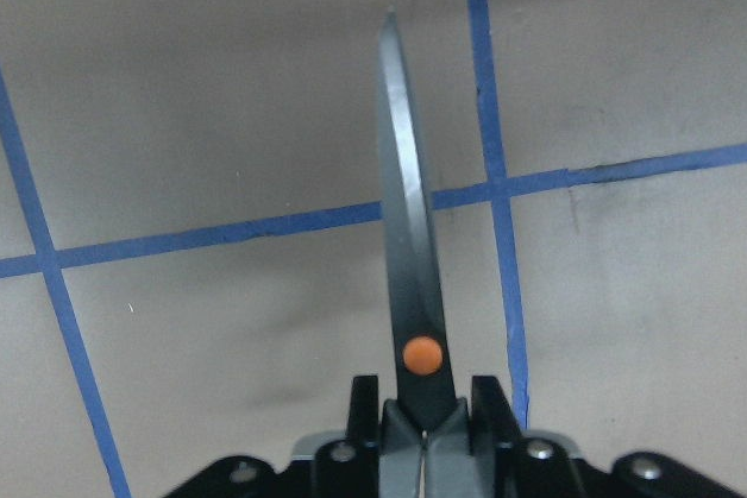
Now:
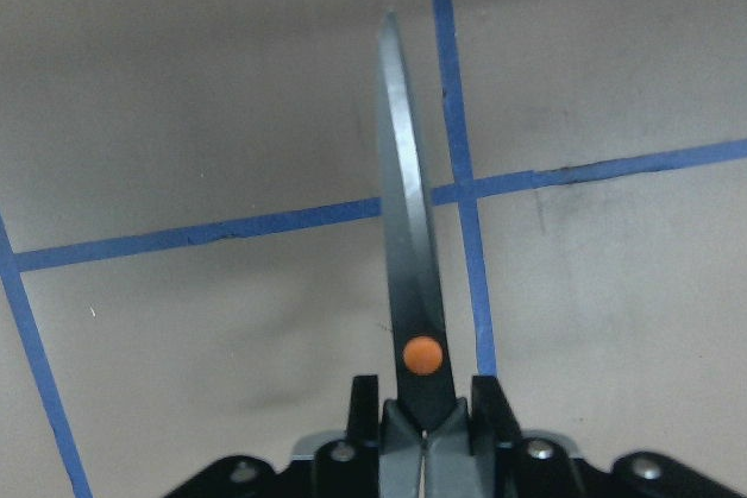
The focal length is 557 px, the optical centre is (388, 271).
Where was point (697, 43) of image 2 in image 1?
[737, 39]
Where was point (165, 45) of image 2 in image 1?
[203, 46]
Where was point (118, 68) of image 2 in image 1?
[157, 69]
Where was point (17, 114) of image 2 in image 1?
[59, 115]
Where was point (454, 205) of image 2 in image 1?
[487, 203]
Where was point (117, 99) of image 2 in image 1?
[155, 99]
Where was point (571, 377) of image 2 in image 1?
[603, 377]
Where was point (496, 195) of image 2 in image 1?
[529, 194]
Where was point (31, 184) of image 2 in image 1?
[72, 183]
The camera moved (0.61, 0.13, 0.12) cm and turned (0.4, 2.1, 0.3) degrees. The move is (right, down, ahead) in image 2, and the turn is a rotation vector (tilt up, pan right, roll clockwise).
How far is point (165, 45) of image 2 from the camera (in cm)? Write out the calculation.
In image 1: (203, 46)
Lens distortion: small
With the camera's turn undone = (203, 46) rotated by (-0.4, -2.1, -0.3) degrees = (179, 49)
Parallax in x = 179 − 165 = 14 px
Pixels from centre = 179 − 388 = -209 px
Depth = (focal length × move right − pixels from centre × move ahead) ÷ parallax = (557 × 0.61 − (-209) × 0.12) ÷ 14 = (339.77 − (-25.08)) ÷ 14 = 364.85 ÷ 14 = 26.1 cm
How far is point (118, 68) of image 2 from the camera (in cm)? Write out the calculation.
In image 1: (157, 69)
Lens distortion: small
With the camera's turn undone = (157, 69) rotated by (-0.4, -2.1, -0.3) degrees = (132, 71)
Parallax in x = 132 − 118 = 14 px
Pixels from centre = 132 − 388 = -256 px
Depth = (focal length × move right − pixels from centre × move ahead) ÷ parallax = (557 × 0.61 − (-256) × 0.12) ÷ 14 = (339.77 − (-30.72)) ÷ 14 = 370.49 ÷ 14 = 26.5 cm
